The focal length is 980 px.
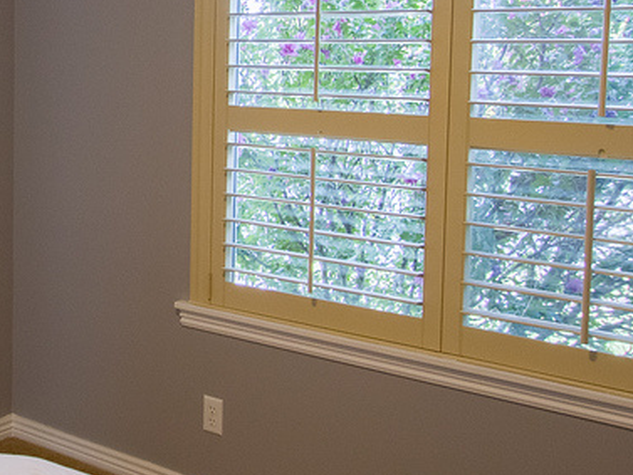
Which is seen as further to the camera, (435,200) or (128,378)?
(128,378)

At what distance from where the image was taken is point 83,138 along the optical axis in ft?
10.6

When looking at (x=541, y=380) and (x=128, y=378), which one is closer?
(x=541, y=380)

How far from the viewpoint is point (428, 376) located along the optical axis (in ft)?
9.08

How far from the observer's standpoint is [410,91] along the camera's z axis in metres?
2.69

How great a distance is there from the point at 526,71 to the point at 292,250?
2.63 feet

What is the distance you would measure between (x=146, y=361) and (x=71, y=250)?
1.52ft

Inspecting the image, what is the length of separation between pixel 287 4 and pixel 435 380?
1.08 m

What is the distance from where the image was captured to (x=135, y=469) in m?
3.32

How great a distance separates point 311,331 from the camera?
292 centimetres

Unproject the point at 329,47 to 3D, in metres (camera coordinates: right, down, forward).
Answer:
(0.03, -0.52, 2.76)

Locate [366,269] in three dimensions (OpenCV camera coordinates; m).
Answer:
(0.11, 0.08, 2.82)

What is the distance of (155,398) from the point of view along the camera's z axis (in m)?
3.25

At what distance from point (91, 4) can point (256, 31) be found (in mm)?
631

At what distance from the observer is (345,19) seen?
274 centimetres

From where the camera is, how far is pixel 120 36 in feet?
10.2

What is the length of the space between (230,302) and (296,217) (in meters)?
0.36

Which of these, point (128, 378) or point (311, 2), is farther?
point (128, 378)

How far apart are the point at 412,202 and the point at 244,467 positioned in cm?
99

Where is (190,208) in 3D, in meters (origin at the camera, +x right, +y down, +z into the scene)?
(-0.39, -0.09, 3.07)

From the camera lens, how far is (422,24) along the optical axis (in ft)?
8.68
